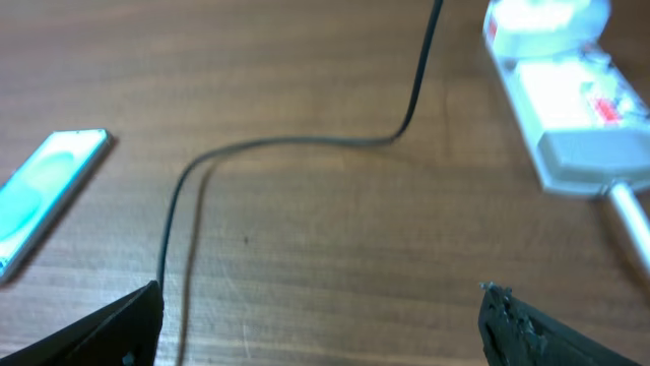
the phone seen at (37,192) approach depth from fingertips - 0.161 meters
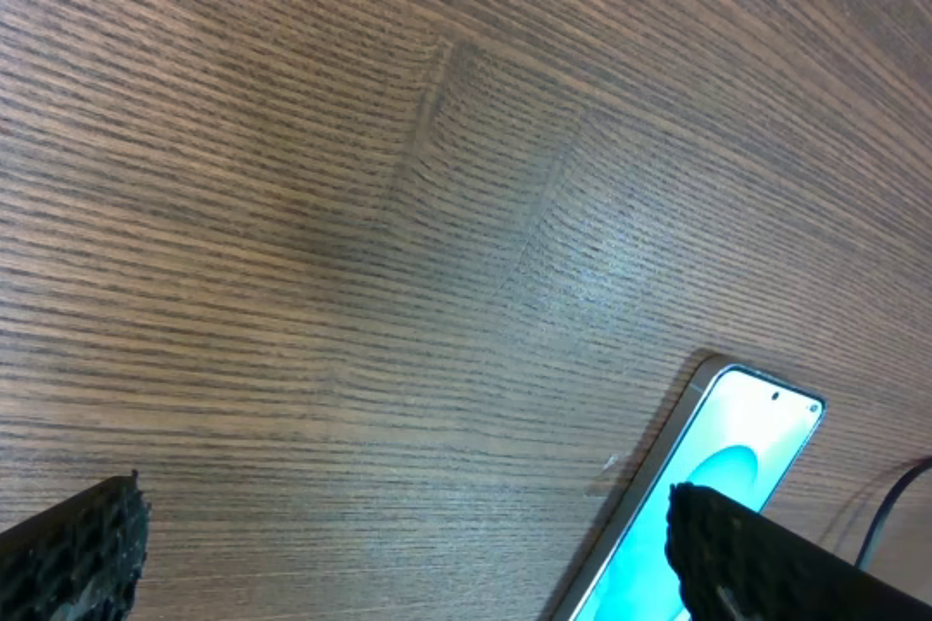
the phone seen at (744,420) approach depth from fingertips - 0.084 meters
